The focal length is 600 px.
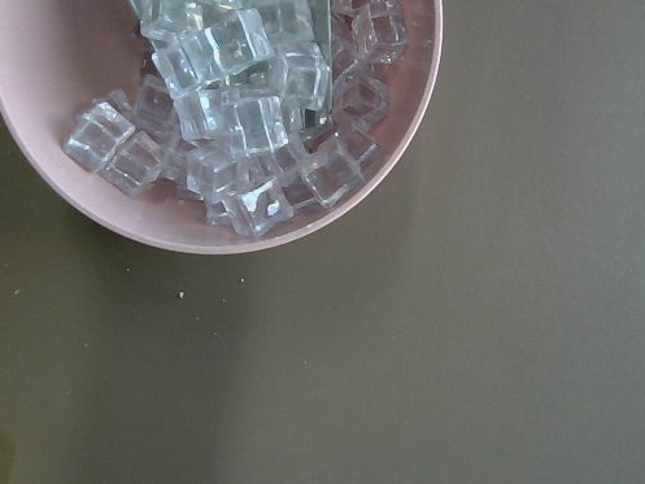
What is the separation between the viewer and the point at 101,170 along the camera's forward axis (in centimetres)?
30.1

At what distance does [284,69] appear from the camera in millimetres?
269

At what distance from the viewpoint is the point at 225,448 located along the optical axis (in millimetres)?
367

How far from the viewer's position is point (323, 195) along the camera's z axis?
11.35 inches

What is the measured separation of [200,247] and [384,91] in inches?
5.01

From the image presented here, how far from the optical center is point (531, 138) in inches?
13.88

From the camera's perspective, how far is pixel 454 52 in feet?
1.16

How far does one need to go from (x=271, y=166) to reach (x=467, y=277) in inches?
5.66

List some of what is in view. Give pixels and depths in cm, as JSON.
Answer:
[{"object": "pink ice bowl", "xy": [208, 91], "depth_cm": 27.5}]

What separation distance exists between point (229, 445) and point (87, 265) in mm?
139

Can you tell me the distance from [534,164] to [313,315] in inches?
6.33

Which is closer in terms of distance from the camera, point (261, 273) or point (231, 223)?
point (231, 223)

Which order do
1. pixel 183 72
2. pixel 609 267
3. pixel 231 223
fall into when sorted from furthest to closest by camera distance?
pixel 609 267 → pixel 231 223 → pixel 183 72

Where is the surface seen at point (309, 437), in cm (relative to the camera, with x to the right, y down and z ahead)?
(-0.8, 11.9, 36.5)

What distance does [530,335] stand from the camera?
356 mm

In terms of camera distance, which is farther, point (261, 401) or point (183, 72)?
point (261, 401)

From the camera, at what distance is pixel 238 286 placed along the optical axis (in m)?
0.36

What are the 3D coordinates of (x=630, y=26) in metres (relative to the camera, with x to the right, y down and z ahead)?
(0.183, -0.128, 0.348)
